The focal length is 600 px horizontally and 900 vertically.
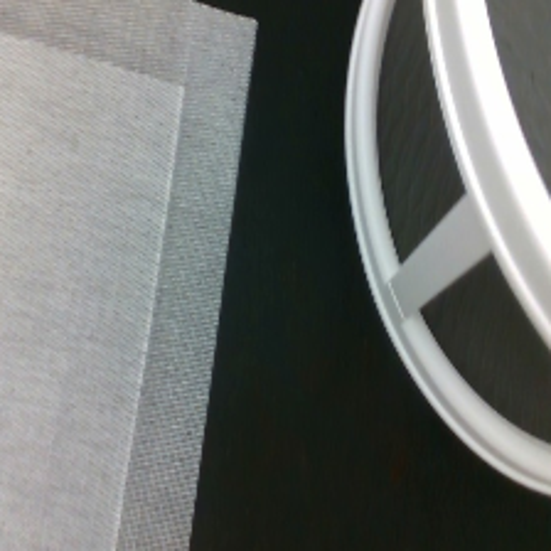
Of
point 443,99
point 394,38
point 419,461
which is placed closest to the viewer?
point 443,99

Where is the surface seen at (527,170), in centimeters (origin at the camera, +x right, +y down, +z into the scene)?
(9.0, -2.6, 22.5)

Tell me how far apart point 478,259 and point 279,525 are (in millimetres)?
178

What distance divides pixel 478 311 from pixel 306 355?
110 mm

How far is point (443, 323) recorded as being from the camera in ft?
1.25

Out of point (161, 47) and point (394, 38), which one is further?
point (161, 47)

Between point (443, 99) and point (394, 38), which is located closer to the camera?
point (443, 99)

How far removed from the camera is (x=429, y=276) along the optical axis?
314 millimetres

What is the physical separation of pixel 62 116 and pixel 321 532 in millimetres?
243

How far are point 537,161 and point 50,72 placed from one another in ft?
1.01

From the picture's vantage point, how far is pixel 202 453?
37.5 cm

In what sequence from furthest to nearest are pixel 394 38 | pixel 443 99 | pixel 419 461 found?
pixel 419 461 → pixel 394 38 → pixel 443 99

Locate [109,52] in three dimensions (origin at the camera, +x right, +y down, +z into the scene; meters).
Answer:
(-0.117, -0.100, 0.407)

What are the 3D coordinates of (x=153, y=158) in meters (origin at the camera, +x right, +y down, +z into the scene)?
(-0.086, -0.052, 0.399)

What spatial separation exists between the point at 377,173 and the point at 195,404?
5.93 inches

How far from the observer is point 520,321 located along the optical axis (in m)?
0.39

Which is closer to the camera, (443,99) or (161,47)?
(443,99)

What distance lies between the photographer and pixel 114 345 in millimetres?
379

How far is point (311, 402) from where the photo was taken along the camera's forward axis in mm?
386

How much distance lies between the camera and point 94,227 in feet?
1.27

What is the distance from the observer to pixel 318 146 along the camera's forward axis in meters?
0.41

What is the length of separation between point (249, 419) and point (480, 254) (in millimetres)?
175

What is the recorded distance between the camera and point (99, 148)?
1.301 ft
